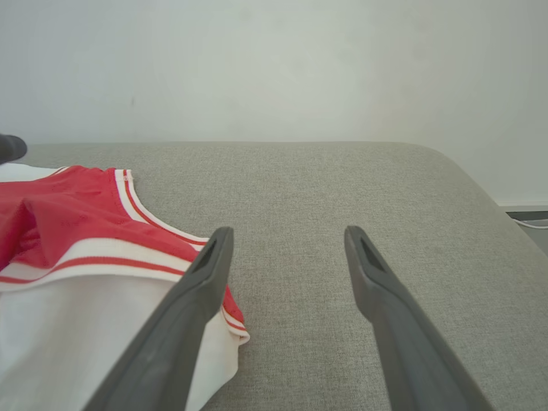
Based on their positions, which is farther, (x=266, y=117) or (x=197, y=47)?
(x=266, y=117)

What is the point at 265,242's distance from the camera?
0.796 feet

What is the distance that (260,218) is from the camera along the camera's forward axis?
0.27 metres

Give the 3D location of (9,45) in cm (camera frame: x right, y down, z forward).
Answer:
(-43.6, -26.4, 46.7)

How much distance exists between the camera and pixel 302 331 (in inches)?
7.42

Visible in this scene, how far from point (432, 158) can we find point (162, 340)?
426mm

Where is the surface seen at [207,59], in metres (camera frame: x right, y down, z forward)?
(-0.114, -0.253, 0.488)

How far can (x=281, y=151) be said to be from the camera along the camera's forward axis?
1.272 feet

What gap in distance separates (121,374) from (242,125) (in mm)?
543

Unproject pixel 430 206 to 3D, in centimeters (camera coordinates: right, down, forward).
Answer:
(17.1, 0.2, 29.2)

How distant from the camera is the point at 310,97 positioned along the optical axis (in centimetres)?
53.2

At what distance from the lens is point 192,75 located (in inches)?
19.86

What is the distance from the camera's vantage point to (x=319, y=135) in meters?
0.58

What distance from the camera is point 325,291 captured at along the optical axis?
209mm

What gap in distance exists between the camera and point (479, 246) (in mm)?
251

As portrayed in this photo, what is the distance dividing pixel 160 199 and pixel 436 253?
0.27m

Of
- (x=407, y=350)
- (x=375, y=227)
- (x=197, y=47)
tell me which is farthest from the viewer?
(x=197, y=47)

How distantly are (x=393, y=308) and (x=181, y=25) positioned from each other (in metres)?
0.53

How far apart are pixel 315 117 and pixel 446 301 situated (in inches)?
17.10

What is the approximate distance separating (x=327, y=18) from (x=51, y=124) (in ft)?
1.79

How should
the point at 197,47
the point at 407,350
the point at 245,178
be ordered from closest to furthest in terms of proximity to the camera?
the point at 407,350, the point at 245,178, the point at 197,47

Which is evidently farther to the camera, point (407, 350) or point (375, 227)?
point (375, 227)

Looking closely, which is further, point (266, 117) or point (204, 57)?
point (266, 117)
